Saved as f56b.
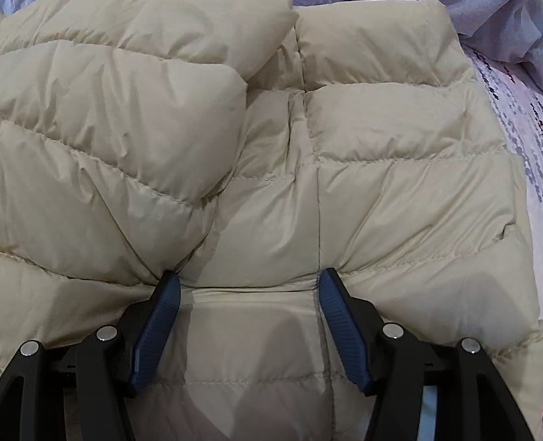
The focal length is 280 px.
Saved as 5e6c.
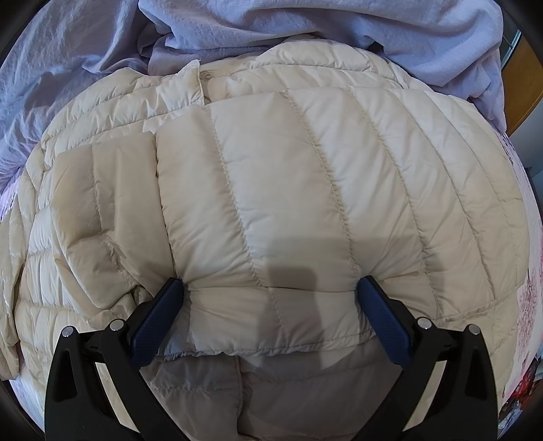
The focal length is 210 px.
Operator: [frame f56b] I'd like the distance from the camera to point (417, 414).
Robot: Approx. 0.045 m.
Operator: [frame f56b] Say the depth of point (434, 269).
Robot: Approx. 0.097 m.
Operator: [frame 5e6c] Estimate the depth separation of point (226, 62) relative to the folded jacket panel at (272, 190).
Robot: Approx. 0.069 m.
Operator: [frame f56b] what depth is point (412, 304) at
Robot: Approx. 0.094 m.
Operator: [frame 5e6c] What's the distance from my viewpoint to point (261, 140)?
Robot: Approx. 0.120 m.
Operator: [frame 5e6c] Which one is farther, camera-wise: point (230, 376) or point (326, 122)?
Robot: Point (326, 122).
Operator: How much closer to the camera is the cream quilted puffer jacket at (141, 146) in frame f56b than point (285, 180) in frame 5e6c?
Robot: 0.025 m.
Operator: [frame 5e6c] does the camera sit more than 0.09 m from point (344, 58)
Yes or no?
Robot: Yes.
